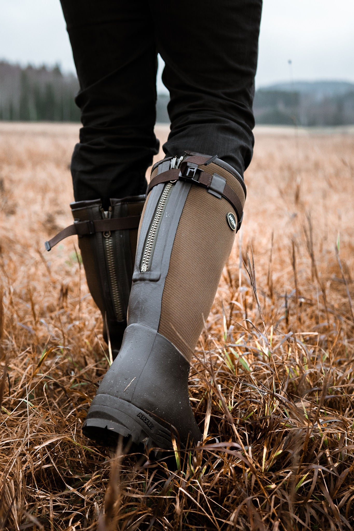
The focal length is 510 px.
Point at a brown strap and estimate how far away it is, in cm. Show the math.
Pixel: (94, 228)
Opposite edges: (44, 243), (139, 218)
Span in pixels = sqrt((139 - 44)**2 + (243 - 218)**2) = 98 px
Physical span ~ 17.4 cm
Distance from the camera = focal length * physical span / span in pixels = 510 * 17.4 / 98 = 90.6 cm
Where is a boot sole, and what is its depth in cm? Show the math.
Pixel: (123, 424)
Opposite edges: (87, 413), (170, 438)
Span in pixels = sqrt((170 - 87)**2 + (438 - 413)**2) = 87 px
Physical span ~ 10.9 cm
Distance from the camera = focal length * physical span / span in pixels = 510 * 10.9 / 87 = 63.9 cm
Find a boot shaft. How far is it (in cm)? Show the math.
Pixel: (110, 259)
Opposite edges: (111, 199), (114, 346)
Span in pixels = sqrt((114 - 111)**2 + (346 - 199)**2) = 147 px
Physical span ~ 26.6 cm
Distance from the camera = focal length * physical span / span in pixels = 510 * 26.6 / 147 = 92.3 cm
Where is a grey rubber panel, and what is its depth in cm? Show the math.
Pixel: (161, 257)
Opposite edges: (140, 322), (178, 181)
Span in pixels = sqrt((178 - 140)**2 + (322 - 181)**2) = 146 px
Physical span ~ 20.7 cm
Distance from the camera = focal length * physical span / span in pixels = 510 * 20.7 / 146 = 72.3 cm
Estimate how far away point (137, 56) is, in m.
0.877
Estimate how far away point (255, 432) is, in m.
0.736
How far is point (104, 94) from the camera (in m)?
0.884
